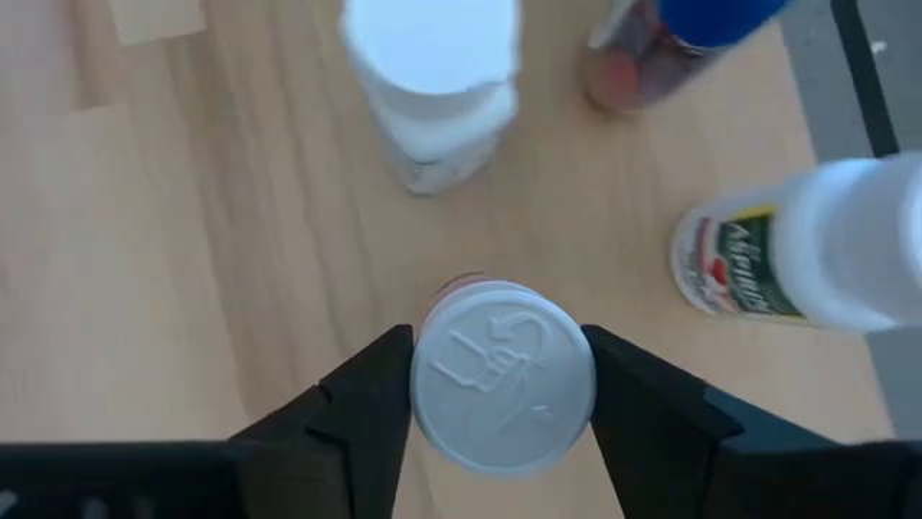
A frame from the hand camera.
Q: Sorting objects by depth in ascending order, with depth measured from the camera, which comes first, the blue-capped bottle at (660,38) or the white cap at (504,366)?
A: the white cap
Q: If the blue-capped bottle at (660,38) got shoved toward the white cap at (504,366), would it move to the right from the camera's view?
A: no
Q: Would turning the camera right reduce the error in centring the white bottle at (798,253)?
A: yes
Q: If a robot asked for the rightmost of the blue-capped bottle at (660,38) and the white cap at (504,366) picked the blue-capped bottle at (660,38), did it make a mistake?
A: no
